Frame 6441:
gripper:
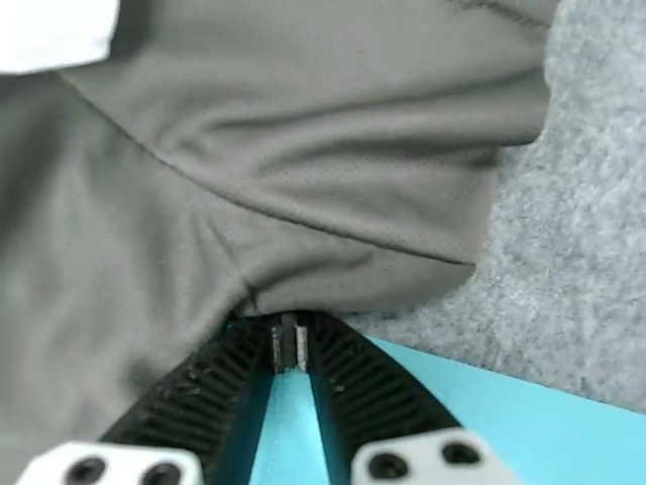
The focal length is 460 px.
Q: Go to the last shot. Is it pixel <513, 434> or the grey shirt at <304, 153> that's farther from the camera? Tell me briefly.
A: Pixel <513, 434>, I'd say.
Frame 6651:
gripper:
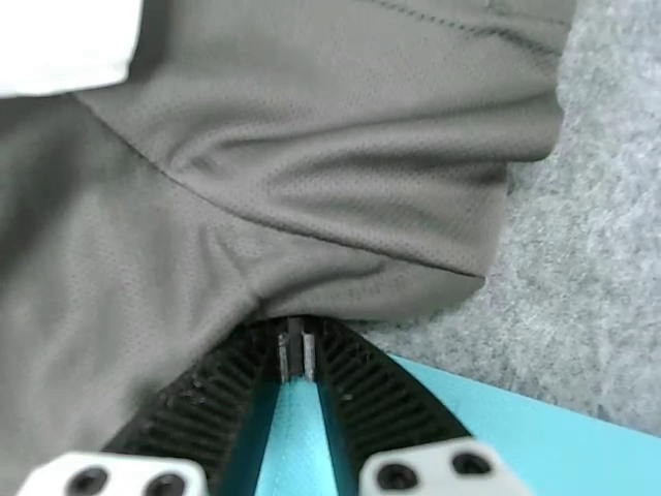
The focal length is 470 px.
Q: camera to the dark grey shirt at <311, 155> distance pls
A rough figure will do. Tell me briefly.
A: Roughly 0.13 m from the viewpoint.
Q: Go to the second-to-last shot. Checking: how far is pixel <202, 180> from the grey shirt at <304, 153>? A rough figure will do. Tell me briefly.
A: 0.03 m or so.
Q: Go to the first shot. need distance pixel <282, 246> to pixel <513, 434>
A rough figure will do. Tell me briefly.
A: Estimated: 0.10 m.
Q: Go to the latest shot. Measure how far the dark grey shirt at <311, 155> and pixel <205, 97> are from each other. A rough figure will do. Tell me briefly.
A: They're about 0.03 m apart.
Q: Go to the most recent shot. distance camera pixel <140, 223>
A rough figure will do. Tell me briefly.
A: I'd estimate 0.13 m.
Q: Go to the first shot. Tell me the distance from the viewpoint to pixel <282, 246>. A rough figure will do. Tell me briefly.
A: Depth: 0.13 m.
